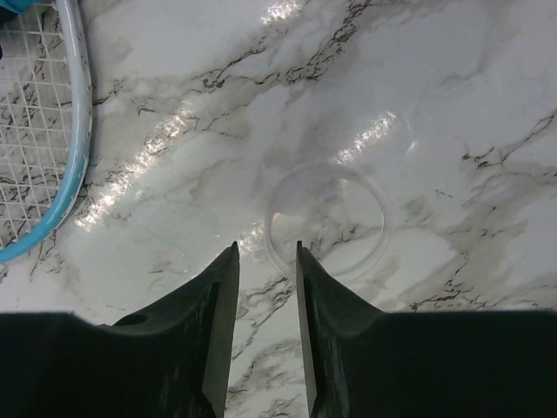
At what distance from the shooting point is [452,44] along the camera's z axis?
146 millimetres

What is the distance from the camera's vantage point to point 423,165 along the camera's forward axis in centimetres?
16.8

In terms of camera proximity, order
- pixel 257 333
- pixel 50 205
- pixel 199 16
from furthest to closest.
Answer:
pixel 257 333 > pixel 50 205 > pixel 199 16

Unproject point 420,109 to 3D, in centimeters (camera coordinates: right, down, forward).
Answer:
(6.5, -4.7, 15.7)

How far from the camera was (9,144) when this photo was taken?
0.521ft

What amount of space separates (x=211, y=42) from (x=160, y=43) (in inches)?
0.86

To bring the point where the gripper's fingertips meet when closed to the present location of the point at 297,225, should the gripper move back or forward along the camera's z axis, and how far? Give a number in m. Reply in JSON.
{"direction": "forward", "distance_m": 0.031}

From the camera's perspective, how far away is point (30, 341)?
0.033 metres

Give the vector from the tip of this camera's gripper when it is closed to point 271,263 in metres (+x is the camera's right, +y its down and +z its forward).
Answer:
(0.001, 0.009, 0.040)

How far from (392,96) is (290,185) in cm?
6.3

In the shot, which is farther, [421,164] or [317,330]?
[421,164]

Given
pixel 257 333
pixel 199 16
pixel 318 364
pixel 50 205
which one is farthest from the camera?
pixel 257 333

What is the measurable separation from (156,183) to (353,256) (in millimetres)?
111

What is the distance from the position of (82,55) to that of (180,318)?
123 mm

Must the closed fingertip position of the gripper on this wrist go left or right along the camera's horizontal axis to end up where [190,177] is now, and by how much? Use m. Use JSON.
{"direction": "left", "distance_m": 0.038}

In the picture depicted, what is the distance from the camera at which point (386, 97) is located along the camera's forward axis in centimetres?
15.4

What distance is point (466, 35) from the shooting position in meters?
0.144

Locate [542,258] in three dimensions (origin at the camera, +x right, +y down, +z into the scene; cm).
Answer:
(14.8, 2.7, 19.1)

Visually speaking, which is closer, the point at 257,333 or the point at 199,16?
the point at 199,16

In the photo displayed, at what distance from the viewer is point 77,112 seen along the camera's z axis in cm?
14.5

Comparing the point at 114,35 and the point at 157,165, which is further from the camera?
the point at 157,165

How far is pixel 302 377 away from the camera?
0.226 metres

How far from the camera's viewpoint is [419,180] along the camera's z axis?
0.171m

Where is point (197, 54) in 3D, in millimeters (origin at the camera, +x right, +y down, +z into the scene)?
(-36, -67, 146)

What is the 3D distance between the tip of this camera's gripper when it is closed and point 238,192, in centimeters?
4.0

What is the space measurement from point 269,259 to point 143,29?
12.4 centimetres

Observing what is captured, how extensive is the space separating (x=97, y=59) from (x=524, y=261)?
0.792 feet
